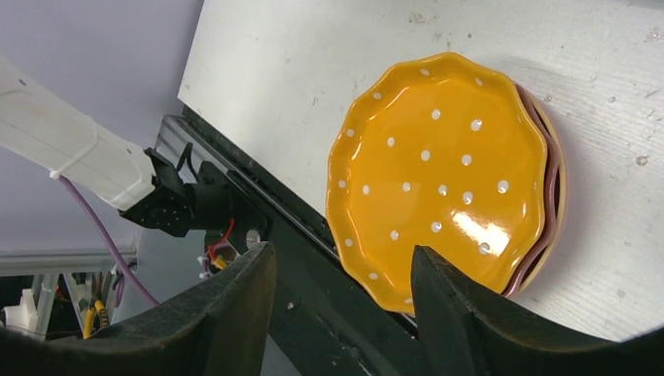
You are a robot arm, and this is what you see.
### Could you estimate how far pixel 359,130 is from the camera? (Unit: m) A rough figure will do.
0.38 m

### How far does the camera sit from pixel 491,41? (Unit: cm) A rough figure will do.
35 cm

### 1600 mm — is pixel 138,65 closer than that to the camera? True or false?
true

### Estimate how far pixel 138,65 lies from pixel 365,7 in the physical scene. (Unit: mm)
459 mm

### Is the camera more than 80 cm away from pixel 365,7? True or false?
false

